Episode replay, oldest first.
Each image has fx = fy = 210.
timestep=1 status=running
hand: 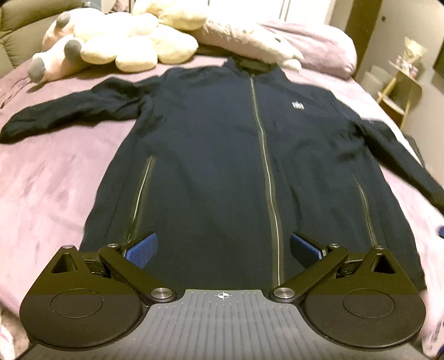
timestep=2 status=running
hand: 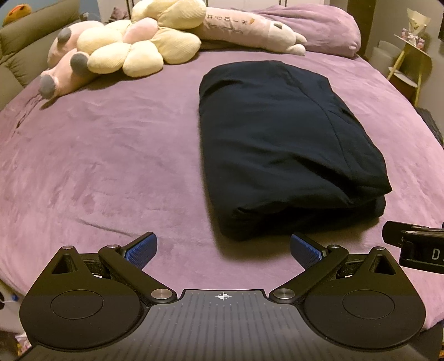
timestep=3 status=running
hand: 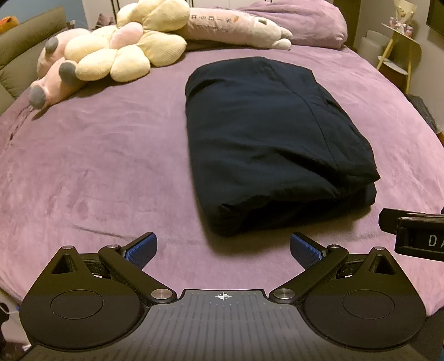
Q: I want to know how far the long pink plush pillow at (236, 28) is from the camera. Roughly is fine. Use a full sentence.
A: Measured from the camera, the long pink plush pillow at (236, 28) is 63 cm away.
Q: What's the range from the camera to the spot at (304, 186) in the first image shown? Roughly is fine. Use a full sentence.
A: From the lens, the spot at (304, 186) in the first image shown is about 29 cm away.
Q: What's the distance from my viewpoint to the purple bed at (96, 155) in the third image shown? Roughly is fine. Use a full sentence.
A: From the lens, the purple bed at (96, 155) in the third image shown is about 39 cm away.
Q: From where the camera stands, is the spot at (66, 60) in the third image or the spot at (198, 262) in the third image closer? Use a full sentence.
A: Comparing the spot at (66, 60) in the third image and the spot at (198, 262) in the third image, the smaller distance from the camera belongs to the spot at (198, 262) in the third image.
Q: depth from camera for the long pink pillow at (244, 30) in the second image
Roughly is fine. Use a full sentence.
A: Along the camera's viewing axis, the long pink pillow at (244, 30) in the second image is 63 cm out.
